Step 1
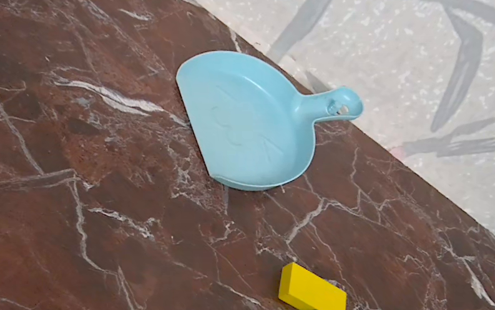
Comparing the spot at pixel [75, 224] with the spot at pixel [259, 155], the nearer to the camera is the spot at pixel [75, 224].
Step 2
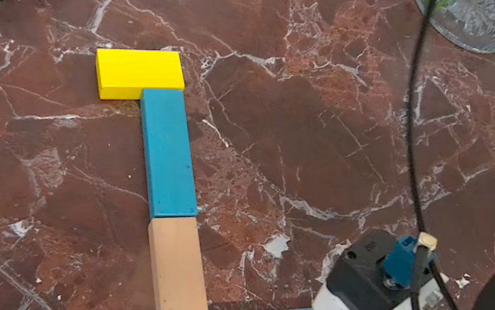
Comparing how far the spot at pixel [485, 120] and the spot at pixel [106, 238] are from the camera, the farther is the spot at pixel [485, 120].
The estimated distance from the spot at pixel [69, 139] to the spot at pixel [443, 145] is 12.7 in.
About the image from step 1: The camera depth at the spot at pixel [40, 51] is 13.8 in.
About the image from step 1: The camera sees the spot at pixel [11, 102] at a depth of 12.2 in.
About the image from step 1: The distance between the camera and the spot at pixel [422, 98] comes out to 21.7 in.
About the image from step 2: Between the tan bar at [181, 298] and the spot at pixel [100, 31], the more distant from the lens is the spot at pixel [100, 31].
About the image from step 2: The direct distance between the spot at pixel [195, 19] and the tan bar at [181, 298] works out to 8.7 in.
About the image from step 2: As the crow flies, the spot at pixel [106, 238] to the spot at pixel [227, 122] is 5.0 in.
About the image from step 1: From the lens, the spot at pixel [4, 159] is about 11.2 in away.
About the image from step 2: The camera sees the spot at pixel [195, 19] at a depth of 14.3 in.
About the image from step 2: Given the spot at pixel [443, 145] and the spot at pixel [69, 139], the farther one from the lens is the spot at pixel [443, 145].
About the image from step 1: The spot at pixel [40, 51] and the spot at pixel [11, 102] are 2.4 in apart.
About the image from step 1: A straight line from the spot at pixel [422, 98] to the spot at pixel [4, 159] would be 18.3 in long.
